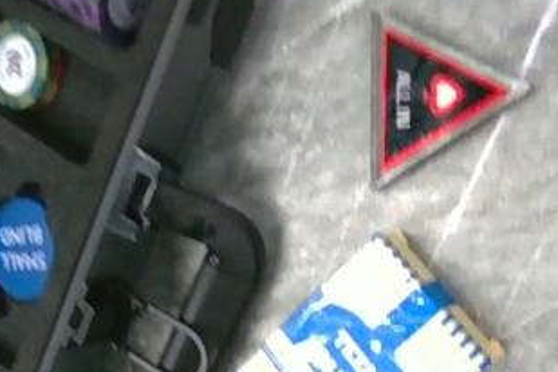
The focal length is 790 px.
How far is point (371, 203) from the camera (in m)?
0.323
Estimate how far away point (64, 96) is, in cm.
35.8
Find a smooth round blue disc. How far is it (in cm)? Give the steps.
Pixel: (17, 241)
Edges: (19, 197), (19, 300)
Apparent size = 300 - 197 = 103 px
Real size ≈ 4.9 cm
Depth = focal length × real size / apparent size = 790 × 4.9 / 103 = 37.6 cm
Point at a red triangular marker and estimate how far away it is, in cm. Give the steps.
Pixel: (443, 91)
Edges: (375, 101), (512, 103)
Apparent size = √((512 - 375)² + (103 - 101)²) = 137 px
Real size ≈ 5.2 cm
Depth = focal length × real size / apparent size = 790 × 5.2 / 137 = 30.0 cm
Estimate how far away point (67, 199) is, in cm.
34.1
